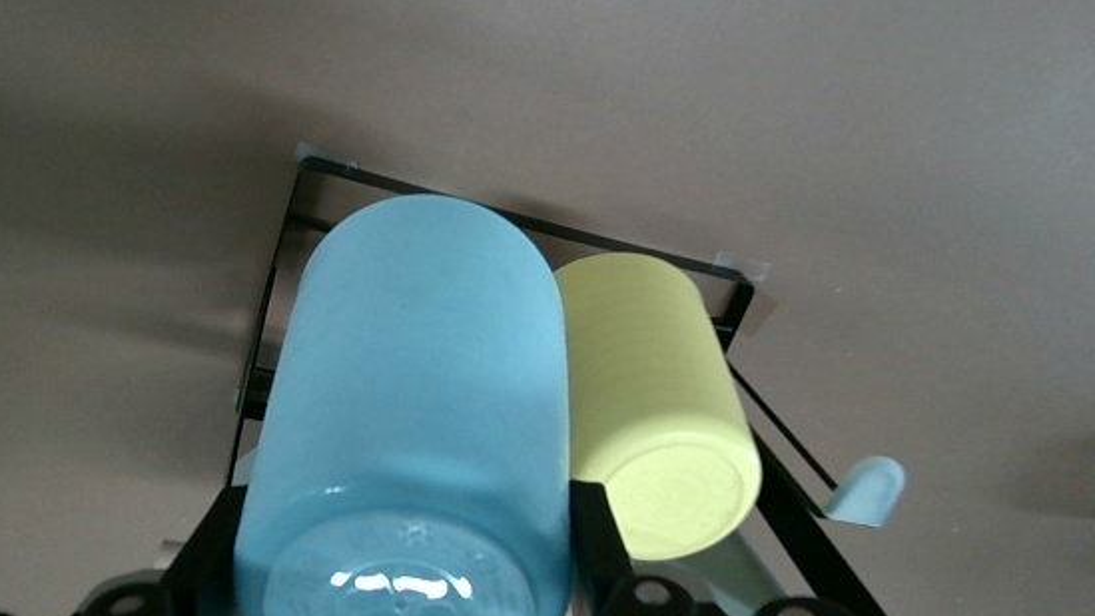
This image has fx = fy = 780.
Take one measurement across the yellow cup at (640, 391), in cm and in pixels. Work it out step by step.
Actual span ~ 9.9 cm
Edges: (595, 256), (694, 553)
Span in the image = sqrt((694 - 595)**2 + (553 - 256)**2) = 313 px
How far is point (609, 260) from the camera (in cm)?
27.0
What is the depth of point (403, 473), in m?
0.115
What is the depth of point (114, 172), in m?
0.328
